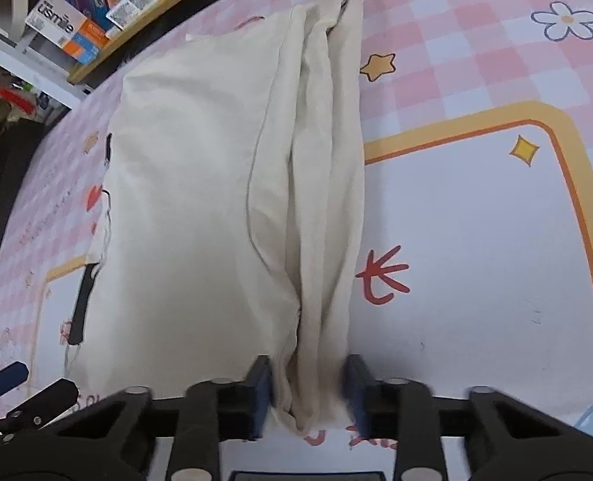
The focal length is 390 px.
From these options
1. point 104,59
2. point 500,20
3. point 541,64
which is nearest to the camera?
point 541,64

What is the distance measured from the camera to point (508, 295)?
0.460 ft

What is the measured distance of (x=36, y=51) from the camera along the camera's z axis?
536 millimetres

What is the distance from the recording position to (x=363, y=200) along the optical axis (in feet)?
0.608

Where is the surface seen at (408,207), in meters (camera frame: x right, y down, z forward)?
(0.053, -0.016, 0.180)

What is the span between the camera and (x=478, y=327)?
142 mm

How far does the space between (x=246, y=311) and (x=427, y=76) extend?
0.164 metres

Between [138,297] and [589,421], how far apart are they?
253 millimetres

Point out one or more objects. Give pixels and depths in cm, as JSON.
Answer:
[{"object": "shirt", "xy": [192, 195], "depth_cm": 24.6}]

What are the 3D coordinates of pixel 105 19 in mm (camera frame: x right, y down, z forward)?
(-318, -376, 523)

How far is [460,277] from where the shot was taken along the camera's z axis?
0.155 metres

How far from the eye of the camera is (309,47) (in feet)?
0.764

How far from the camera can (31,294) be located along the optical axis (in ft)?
1.369

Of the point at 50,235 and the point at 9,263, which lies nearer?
the point at 50,235

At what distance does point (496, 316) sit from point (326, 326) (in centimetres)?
6.9

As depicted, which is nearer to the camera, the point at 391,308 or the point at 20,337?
the point at 391,308

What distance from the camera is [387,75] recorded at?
8.69 inches

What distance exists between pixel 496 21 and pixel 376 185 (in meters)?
0.138
